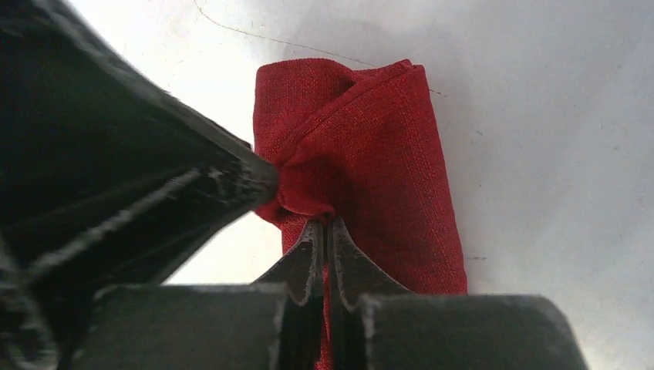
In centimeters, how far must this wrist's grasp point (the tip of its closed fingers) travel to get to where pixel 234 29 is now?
11.1

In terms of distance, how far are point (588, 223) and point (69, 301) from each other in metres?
0.146

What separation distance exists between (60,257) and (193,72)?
0.151m

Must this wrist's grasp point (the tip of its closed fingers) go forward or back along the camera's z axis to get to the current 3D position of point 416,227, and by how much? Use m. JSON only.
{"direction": "back", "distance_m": 0.029}

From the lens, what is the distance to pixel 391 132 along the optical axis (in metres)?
0.116

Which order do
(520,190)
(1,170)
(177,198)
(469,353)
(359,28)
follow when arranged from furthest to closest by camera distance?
(359,28), (520,190), (177,198), (1,170), (469,353)

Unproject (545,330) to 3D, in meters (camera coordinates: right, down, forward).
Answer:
(0.020, 0.014, 0.031)

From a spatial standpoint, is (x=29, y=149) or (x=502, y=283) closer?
(x=29, y=149)

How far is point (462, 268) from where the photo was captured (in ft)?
0.398

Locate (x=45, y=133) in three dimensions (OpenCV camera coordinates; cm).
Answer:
(-5.3, -1.0, 6.1)

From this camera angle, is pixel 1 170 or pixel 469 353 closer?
pixel 469 353

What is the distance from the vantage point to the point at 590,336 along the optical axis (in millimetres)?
113

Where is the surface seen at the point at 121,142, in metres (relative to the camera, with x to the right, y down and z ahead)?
(-0.046, -0.009, 0.072)

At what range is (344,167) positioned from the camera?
0.126m

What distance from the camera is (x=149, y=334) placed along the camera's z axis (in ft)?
0.100

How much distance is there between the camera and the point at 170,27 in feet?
0.644

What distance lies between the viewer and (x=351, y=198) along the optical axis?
130mm

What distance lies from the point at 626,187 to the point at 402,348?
0.367ft

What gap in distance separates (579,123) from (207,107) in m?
0.176

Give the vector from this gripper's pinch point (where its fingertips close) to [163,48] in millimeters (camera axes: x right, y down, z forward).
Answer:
(-100, -101, 53)

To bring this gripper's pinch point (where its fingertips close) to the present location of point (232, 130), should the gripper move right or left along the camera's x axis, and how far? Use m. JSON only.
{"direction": "left", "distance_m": 0.053}

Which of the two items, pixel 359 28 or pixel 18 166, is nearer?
pixel 18 166

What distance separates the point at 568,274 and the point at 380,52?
0.107m

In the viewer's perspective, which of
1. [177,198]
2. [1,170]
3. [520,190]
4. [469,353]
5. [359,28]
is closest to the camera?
[469,353]

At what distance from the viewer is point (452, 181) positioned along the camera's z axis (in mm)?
128

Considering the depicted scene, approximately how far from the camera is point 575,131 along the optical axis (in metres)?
0.105
